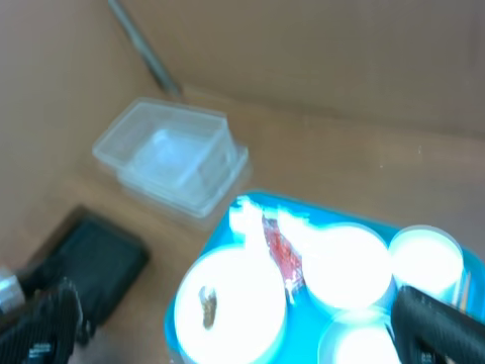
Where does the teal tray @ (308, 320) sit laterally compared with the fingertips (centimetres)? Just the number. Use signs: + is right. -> +10.6
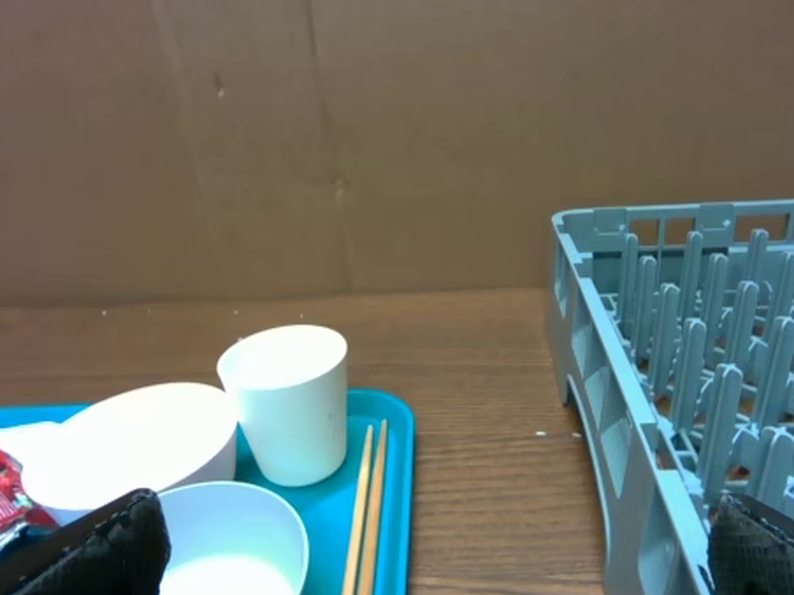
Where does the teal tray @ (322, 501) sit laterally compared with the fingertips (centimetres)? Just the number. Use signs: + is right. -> -7.2
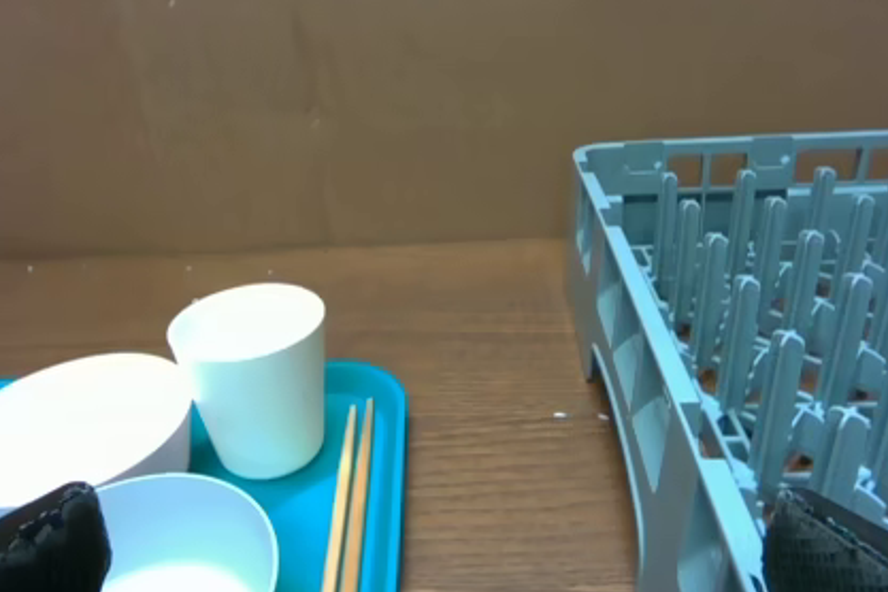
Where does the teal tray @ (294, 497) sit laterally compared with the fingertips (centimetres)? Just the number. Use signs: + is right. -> -7.2
